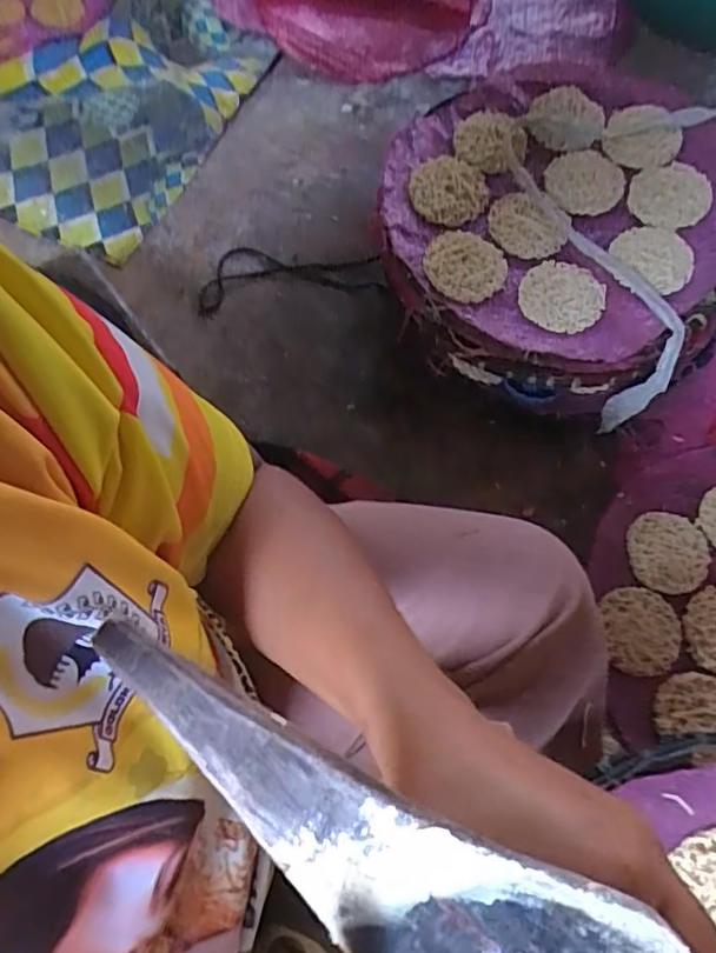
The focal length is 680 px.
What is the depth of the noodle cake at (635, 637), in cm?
62.3
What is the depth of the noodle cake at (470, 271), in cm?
65.6
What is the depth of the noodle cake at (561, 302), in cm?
63.2
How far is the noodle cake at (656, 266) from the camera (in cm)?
64.7
